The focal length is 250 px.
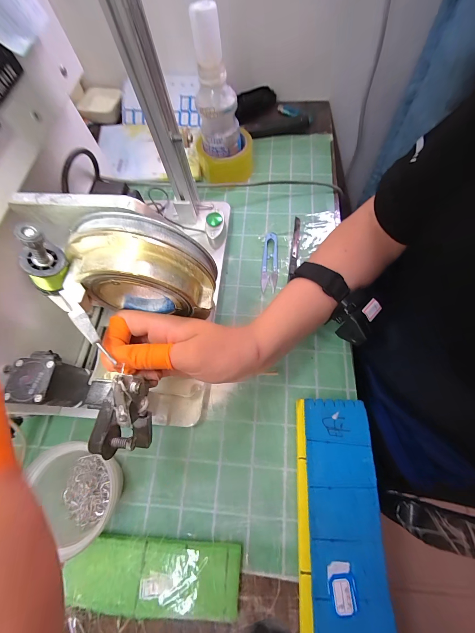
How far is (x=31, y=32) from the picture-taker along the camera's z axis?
0.215 metres

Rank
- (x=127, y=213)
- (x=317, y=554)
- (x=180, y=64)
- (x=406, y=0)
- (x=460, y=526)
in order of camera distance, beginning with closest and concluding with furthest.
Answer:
(x=127, y=213) → (x=317, y=554) → (x=460, y=526) → (x=406, y=0) → (x=180, y=64)

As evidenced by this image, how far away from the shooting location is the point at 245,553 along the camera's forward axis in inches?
10.34

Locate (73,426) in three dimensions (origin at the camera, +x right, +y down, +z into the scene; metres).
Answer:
(-0.208, 0.140, 0.335)

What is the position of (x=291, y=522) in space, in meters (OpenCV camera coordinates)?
(0.060, 0.223, 0.270)

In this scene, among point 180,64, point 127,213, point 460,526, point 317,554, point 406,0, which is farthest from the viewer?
point 180,64

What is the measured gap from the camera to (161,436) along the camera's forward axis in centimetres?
31.6

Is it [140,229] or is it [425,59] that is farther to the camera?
[425,59]

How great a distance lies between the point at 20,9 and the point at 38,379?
29.7 centimetres

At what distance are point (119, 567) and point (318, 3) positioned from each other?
0.825 metres

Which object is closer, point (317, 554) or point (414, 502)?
point (317, 554)

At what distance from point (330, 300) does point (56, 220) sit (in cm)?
26.0

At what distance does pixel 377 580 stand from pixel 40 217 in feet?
1.401

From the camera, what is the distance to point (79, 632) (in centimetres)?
25.9

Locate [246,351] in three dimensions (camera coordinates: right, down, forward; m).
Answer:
(0.009, 0.031, 0.227)

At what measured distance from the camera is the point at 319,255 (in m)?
0.304

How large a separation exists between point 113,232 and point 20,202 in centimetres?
7.8

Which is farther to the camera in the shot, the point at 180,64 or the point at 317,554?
the point at 180,64

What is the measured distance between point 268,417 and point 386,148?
62.2 centimetres

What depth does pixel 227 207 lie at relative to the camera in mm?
427

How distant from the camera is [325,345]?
0.341 m

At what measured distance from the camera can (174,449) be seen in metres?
0.311

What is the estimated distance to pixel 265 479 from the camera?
28.8 cm
